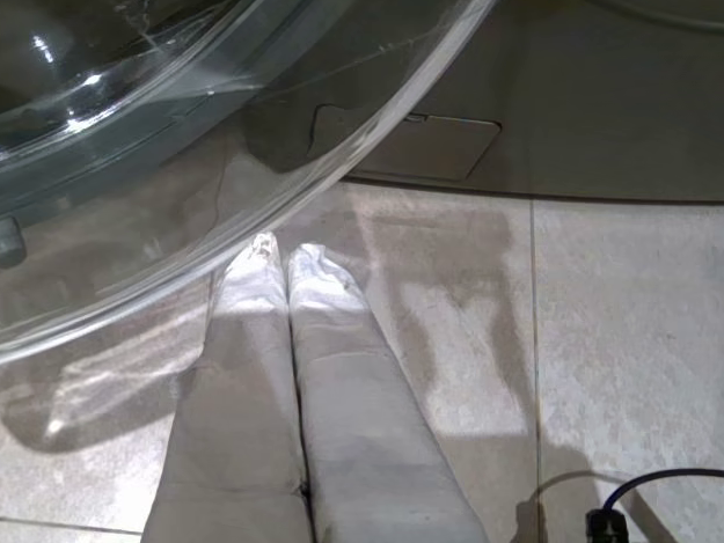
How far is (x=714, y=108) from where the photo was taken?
2.397 feet

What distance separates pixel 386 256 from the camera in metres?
0.830

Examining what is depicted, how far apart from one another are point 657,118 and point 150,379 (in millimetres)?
527

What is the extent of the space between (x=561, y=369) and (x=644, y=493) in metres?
0.142

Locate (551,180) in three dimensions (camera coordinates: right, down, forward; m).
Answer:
(0.188, -0.093, 0.835)

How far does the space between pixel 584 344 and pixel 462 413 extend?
154mm

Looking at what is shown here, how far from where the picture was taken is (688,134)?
76.9 cm

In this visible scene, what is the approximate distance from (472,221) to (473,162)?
0.088m

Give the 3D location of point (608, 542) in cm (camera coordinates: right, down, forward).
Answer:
(17.8, 20.2, 58.8)

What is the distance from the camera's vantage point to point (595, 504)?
775 mm

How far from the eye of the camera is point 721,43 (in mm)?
643

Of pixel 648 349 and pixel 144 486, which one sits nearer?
pixel 144 486

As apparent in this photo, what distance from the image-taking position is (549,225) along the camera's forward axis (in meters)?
0.882

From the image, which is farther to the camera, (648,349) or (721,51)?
(648,349)

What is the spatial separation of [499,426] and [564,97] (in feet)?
1.042

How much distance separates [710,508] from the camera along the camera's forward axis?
797 mm

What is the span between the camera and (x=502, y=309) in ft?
2.735

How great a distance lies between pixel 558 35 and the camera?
0.626 m

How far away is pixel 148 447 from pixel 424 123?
0.402 metres

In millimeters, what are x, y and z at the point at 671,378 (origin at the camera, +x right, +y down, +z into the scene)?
(311, 112, 842)
